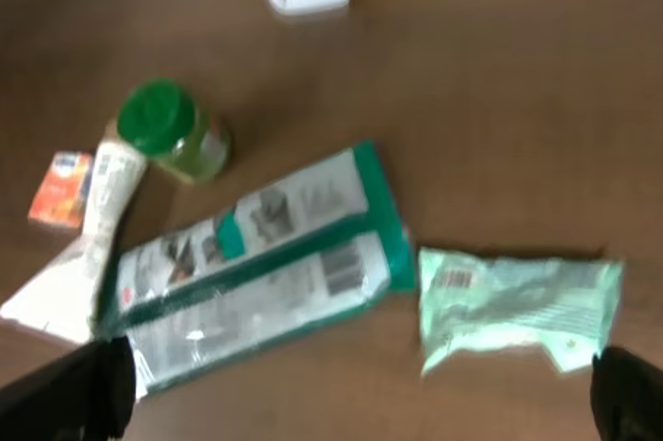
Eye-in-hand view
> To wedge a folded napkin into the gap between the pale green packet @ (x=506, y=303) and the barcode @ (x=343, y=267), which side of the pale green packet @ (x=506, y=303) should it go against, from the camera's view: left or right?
Left.
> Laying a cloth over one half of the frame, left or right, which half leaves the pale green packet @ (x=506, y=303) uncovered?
Left.
